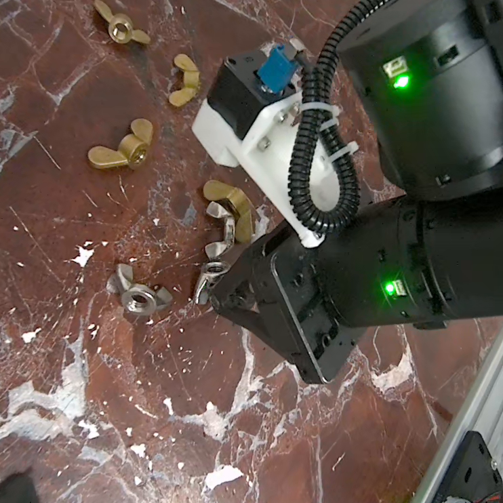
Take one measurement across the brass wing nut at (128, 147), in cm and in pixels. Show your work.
Actual size ≈ 4.3 cm
Opposite edges: (98, 168), (153, 132)
Size in the image = √((153 − 98)² + (168 − 132)²) = 66 px
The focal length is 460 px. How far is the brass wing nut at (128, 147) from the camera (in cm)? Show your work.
Depth = focal length × actual size / size in the image = 460 × 4.3 / 66 = 30.0 cm
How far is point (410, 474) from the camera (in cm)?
40.8
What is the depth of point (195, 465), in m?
0.29
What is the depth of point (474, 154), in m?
0.15
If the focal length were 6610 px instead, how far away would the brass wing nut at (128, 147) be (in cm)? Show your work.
Depth = focal length × actual size / size in the image = 6610 × 4.3 / 66 = 430.7 cm
